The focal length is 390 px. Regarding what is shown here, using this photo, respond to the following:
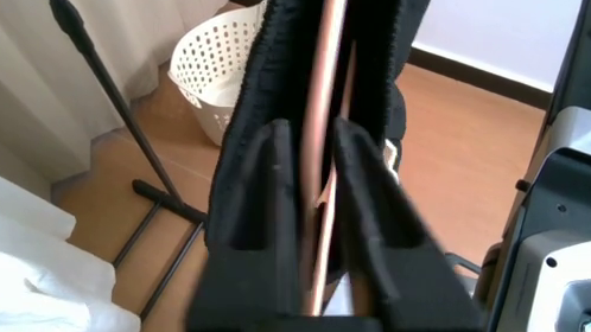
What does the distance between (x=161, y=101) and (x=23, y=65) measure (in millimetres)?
565

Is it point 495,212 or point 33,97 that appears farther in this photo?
point 495,212

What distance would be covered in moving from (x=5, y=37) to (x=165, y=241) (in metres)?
0.72

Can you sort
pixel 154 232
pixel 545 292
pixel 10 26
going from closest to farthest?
pixel 545 292, pixel 10 26, pixel 154 232

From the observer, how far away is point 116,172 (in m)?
1.35

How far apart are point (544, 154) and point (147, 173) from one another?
1.24 m

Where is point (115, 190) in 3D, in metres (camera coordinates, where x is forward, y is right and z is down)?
(1.319, -0.625, 0.084)

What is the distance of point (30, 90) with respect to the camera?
39.93 inches

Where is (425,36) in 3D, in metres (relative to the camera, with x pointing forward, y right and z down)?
(1.469, 0.495, -0.498)

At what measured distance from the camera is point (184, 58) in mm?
1279

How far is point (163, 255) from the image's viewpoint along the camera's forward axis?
4.000 feet

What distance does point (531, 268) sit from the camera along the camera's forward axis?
0.31 meters

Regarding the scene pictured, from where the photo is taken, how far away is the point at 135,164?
1.37 m

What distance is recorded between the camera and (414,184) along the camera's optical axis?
1.36 metres

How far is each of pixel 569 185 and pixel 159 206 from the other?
117.2cm

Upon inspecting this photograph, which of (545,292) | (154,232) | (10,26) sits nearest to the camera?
(545,292)

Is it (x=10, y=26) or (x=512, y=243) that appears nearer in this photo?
(x=512, y=243)

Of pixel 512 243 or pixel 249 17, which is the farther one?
pixel 249 17

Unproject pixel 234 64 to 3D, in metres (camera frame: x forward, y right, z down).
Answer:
(1.463, -0.236, -0.392)

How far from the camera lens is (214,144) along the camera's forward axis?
1.40m

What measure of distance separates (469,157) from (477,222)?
25.4 centimetres

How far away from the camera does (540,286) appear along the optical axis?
299mm

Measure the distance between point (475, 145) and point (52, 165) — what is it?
147.3 cm
